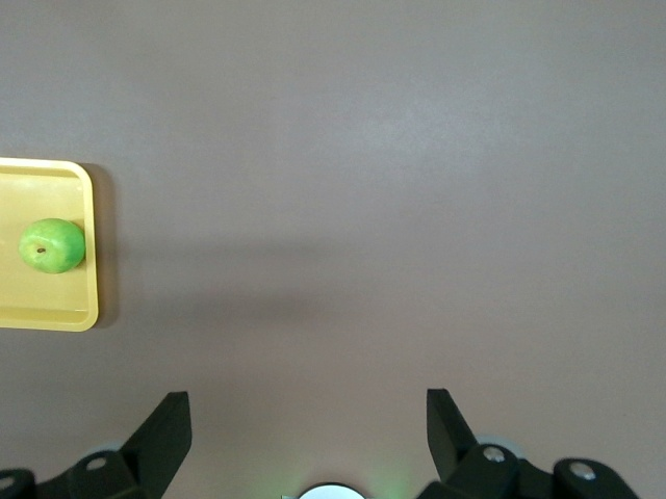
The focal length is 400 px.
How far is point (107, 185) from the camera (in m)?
0.615
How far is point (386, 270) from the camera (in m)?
0.624
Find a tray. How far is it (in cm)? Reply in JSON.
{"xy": [40, 189], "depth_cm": 60.9}
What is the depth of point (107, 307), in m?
0.651
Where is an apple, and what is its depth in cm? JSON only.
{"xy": [52, 244], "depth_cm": 56.2}
